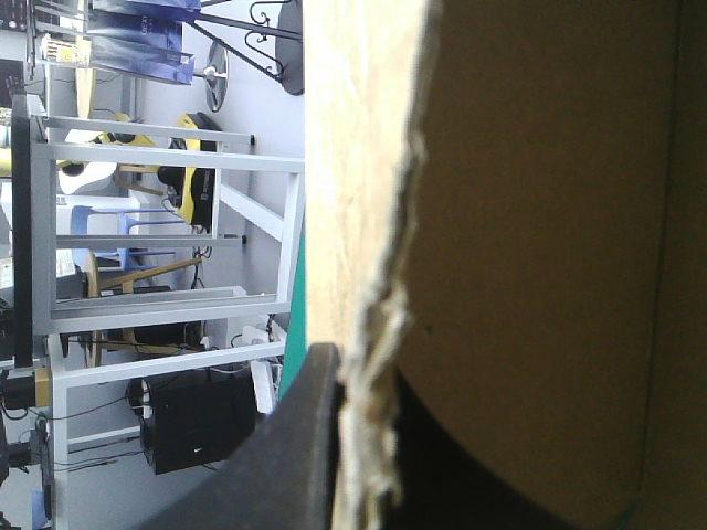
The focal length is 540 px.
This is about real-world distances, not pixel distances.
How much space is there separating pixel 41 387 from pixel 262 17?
6.686 ft

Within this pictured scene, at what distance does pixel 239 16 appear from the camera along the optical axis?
304.8 cm

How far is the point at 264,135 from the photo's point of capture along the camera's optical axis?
312.3 centimetres

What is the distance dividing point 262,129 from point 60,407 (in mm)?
1762

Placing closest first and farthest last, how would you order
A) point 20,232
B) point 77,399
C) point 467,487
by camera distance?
1. point 467,487
2. point 20,232
3. point 77,399

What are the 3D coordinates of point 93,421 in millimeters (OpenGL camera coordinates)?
(-1273, -917, -2752)

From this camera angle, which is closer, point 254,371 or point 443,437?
point 443,437

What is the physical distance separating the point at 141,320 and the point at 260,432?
2297 millimetres

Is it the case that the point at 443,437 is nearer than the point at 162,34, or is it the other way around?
the point at 443,437

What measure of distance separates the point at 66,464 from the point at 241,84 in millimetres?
2270

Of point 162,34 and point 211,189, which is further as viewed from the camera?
point 211,189

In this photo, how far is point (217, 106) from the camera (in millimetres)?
3734

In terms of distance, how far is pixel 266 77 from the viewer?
3073 millimetres

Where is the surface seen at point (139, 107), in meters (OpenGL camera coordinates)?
(-2.047, 1.280, -5.392)

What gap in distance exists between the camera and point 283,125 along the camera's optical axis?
2.890m

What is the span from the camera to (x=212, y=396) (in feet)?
8.514

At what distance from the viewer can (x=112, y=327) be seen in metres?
2.146

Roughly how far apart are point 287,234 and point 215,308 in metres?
0.441

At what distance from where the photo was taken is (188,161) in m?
2.088

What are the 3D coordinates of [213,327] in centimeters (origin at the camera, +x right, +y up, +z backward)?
(-84.0, -55.9, -341.0)

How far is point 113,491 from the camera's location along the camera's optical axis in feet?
9.013

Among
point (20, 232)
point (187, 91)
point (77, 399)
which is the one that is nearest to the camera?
point (20, 232)

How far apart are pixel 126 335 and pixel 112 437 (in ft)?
2.426
